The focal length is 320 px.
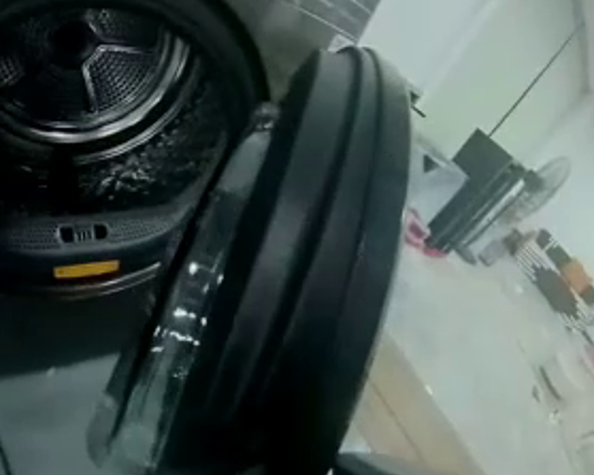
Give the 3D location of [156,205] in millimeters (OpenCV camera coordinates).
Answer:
(-247, -62, 550)

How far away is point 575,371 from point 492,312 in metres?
1.84

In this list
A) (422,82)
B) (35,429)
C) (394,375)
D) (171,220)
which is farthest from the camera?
(422,82)

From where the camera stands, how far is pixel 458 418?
56.55 inches

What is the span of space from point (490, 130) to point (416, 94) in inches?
76.57

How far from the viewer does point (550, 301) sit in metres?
4.33

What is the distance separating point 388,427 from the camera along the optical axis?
1.14 m

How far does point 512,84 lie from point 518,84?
0.416 ft

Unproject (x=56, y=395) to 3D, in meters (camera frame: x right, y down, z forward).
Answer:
(-0.364, 0.219, 0.374)

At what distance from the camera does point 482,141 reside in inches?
89.41

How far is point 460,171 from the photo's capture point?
63.72 inches

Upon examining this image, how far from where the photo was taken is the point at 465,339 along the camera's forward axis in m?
2.06

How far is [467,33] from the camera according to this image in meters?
1.66

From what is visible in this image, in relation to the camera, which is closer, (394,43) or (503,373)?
(394,43)

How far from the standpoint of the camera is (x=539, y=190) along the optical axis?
3106 millimetres

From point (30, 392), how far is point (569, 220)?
21.898ft

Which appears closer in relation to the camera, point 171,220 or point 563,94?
point 171,220

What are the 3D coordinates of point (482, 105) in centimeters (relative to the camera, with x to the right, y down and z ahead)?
(166.6, -126.4, 269.2)

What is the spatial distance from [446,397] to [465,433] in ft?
0.74

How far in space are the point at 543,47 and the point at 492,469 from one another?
138.57 inches

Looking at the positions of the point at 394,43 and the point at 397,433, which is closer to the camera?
the point at 397,433

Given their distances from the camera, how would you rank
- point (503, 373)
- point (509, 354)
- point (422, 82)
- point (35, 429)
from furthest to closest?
point (509, 354) → point (503, 373) → point (422, 82) → point (35, 429)

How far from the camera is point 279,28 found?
354 mm
